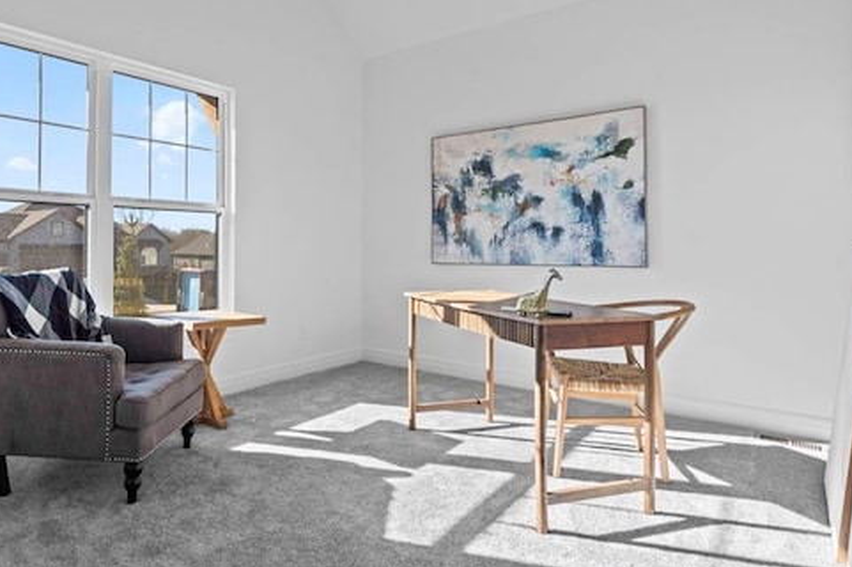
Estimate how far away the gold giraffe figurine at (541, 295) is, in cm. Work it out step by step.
Opposite edges: (562, 274), (522, 313)
True size ≈ 23.6 cm
Apparent size = sqrt((562 - 522)^2 + (313 - 274)^2) = 56 px
Focal length ≈ 580 px
Distance = focal length * true size / apparent size = 580 * 23.6 / 56 = 244.4 cm
